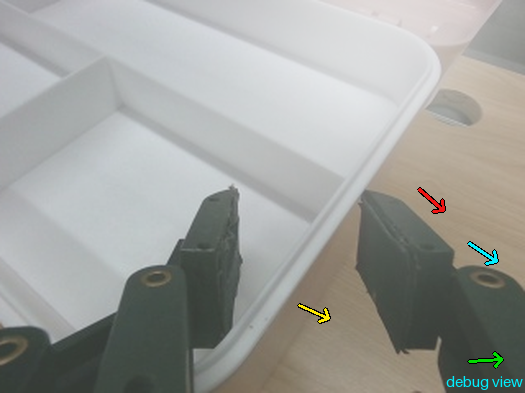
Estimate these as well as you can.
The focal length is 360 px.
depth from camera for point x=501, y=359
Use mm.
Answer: 48 mm
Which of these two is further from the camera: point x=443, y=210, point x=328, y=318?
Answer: Point x=443, y=210
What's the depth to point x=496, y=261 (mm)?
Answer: 222 mm
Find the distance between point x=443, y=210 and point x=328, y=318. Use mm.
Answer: 115 mm
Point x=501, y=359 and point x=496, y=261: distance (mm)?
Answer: 211 mm
